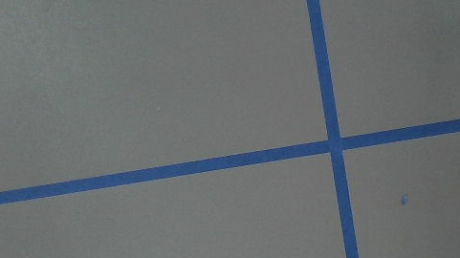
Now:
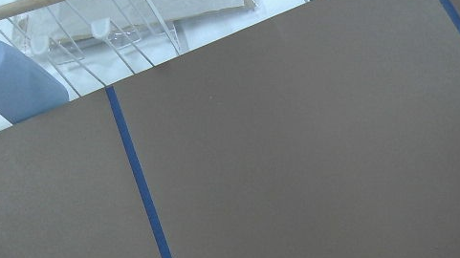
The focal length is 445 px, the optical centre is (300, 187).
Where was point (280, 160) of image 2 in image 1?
out of view
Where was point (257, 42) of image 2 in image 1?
out of view
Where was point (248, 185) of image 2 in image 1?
out of view
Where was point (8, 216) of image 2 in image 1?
out of view
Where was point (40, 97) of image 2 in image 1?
out of view
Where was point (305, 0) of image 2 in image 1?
out of view
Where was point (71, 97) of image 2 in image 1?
out of view
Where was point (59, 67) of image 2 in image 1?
out of view
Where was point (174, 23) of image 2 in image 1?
out of view
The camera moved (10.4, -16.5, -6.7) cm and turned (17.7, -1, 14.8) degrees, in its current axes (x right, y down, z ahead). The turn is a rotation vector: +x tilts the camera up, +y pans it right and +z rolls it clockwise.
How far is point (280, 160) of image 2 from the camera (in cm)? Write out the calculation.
In image 1: out of view, so can't triangulate
Estimated depth ≈ 48.6 cm
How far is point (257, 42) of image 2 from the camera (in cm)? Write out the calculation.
In image 1: out of view, so can't triangulate
Estimated depth ≈ 52.5 cm
